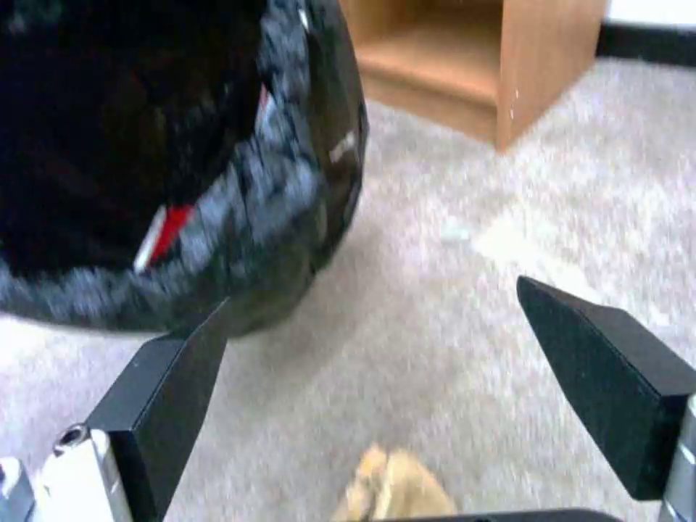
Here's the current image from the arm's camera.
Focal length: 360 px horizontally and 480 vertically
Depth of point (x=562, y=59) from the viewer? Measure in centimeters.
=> about 59.4 cm
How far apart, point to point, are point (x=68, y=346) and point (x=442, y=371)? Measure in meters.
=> about 0.495 m
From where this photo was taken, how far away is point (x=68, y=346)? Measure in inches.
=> about 19.1 in
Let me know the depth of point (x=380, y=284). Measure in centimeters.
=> about 45.0 cm
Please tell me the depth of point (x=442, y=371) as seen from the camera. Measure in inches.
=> about 14.2 in
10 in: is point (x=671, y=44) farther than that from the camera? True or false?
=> true
